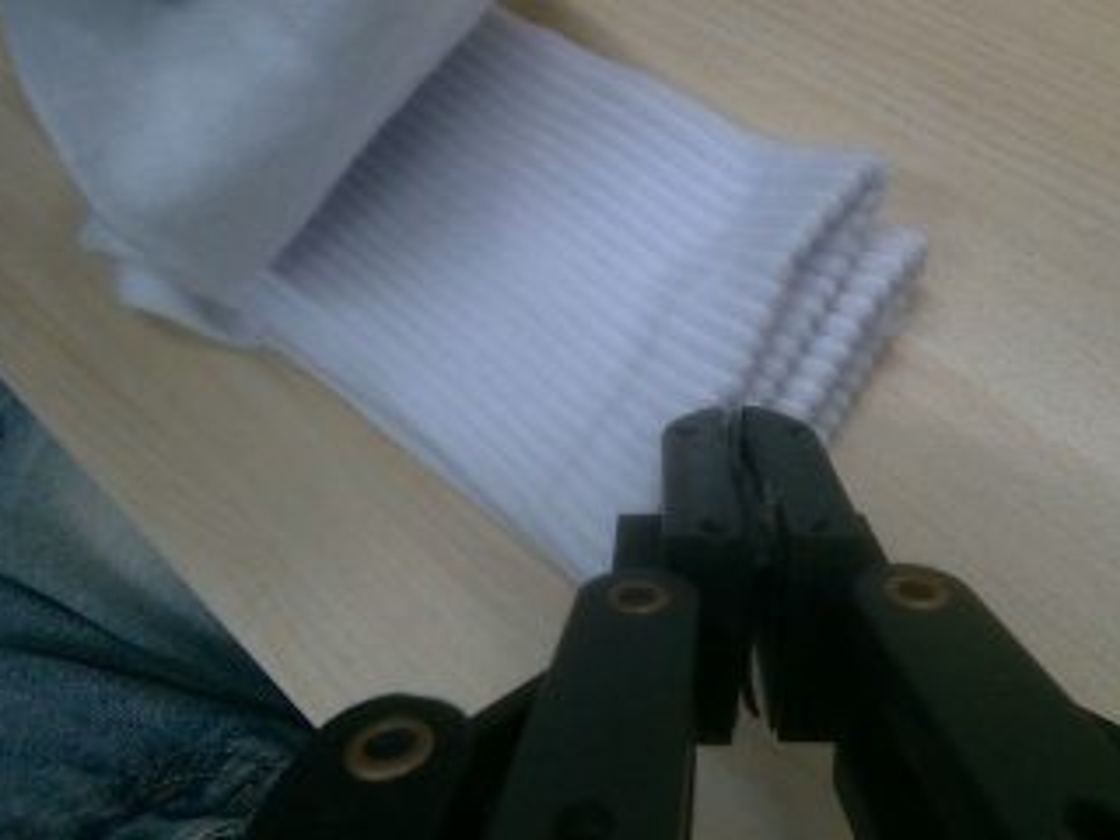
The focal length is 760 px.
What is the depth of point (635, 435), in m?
0.10
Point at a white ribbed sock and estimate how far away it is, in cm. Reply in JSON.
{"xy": [582, 267], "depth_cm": 11.5}
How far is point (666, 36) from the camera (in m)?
0.14
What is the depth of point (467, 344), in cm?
11.9
